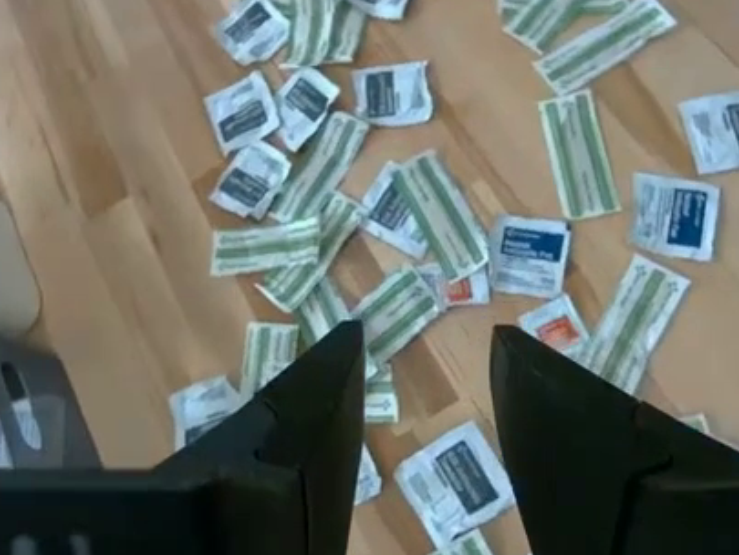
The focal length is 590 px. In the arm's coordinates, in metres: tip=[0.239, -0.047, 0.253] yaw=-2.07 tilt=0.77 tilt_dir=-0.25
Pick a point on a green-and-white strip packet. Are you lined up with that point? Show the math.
Green-and-white strip packet: at (634, 322)
Going straight down, the gripper lands at: (508, 450)
Error right in the picture: about 0.077 m
Error up in the picture: about 0.069 m
Picture right, in the arm's axes = (cos(yaw), sin(yaw)) = (cos(-2.07), sin(-2.07)) = (-0.479, -0.878)
Picture up, in the arm's axes = (-sin(yaw), cos(yaw)) = (0.878, -0.479)
Move = error right * picture right + error up * picture up = 0.077 * (-0.479, -0.878) + 0.069 * (0.878, -0.479) = (0.024, -0.101) m
Goal = tip + move = (0.239, -0.047) + (0.024, -0.101) = (0.263, -0.148) m
Distance to move = sqrt(0.024^2 + (-0.101)^2) = 0.104 m
Lined up (within 0.02 m)? 0.104 >= 0.02, so no
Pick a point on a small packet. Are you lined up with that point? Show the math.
Small packet: at (676, 203)
Going straight down, the gripper lands at: (508, 450)
Error right in the picture: about 0.111 m
Error up in the picture: about 0.140 m
Picture right, in the arm's axes = (cos(yaw), sin(yaw)) = (cos(-2.07), sin(-2.07)) = (-0.479, -0.878)
Picture up, in the arm's axes = (-sin(yaw), cos(yaw)) = (0.878, -0.479)
Move = error right * picture right + error up * picture up = 0.111 * (-0.479, -0.878) + 0.140 * (0.878, -0.479) = (0.070, -0.165) m
Goal = tip + move = (0.239, -0.047) + (0.070, -0.165) = (0.309, -0.212) m
Distance to move = sqrt(0.070^2 + (-0.165)^2) = 0.179 m
Lined up (within 0.02 m)? 0.179 >= 0.02, so no
